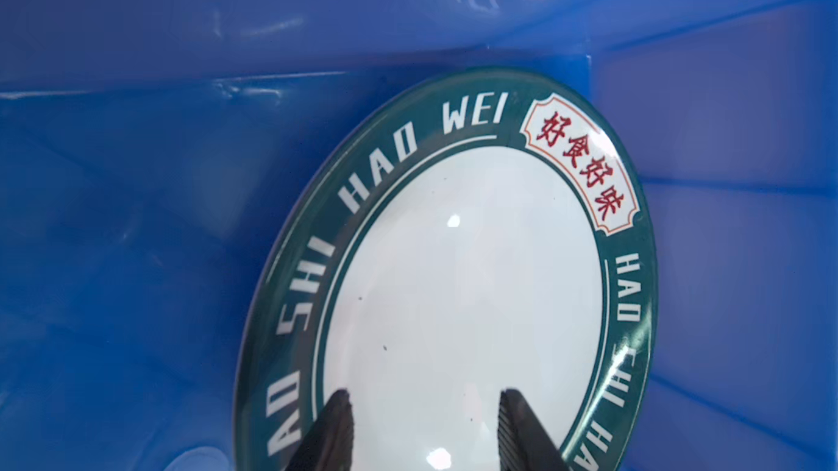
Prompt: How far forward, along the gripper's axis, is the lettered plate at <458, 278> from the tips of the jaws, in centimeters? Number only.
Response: 5.9

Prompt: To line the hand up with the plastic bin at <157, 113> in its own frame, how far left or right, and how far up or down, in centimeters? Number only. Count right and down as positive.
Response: [-7.4, -5.1]

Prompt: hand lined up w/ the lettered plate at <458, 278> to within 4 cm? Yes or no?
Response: yes

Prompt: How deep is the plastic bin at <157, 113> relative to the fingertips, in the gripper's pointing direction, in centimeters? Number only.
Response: 4.9

